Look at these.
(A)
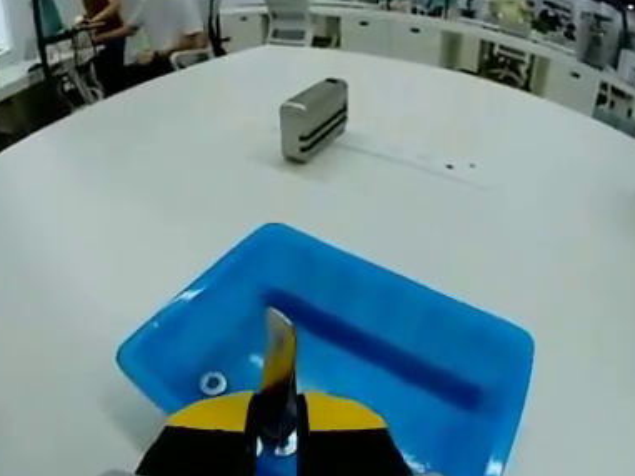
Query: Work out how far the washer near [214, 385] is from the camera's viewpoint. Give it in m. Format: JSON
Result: {"value_m": 0.179}
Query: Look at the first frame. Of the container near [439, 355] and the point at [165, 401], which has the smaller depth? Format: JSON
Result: {"value": "point at [165, 401]"}
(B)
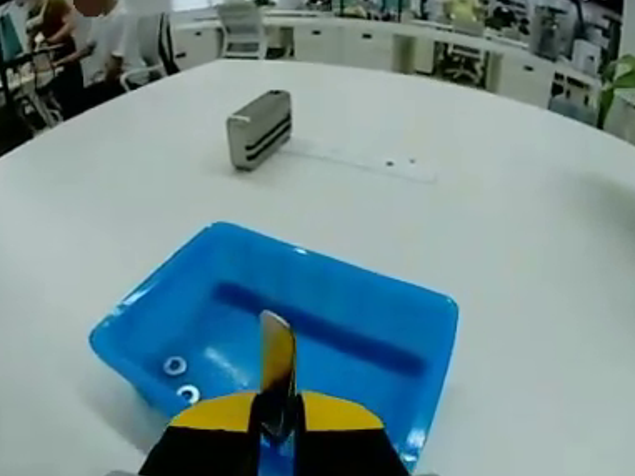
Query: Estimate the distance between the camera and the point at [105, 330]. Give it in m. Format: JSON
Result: {"value_m": 0.157}
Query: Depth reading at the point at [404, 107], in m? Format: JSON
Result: {"value_m": 0.605}
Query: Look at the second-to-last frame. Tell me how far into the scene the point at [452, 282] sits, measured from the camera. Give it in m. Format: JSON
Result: {"value_m": 0.248}
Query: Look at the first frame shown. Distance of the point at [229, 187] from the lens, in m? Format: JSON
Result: {"value_m": 0.335}
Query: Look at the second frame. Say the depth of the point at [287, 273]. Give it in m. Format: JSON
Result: {"value_m": 0.220}
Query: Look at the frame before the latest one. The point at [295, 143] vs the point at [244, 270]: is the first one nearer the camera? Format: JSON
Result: {"value": false}
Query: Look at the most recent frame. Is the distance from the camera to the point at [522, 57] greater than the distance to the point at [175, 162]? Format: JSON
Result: {"value": true}
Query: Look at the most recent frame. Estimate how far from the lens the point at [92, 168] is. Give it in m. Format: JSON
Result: {"value_m": 0.405}
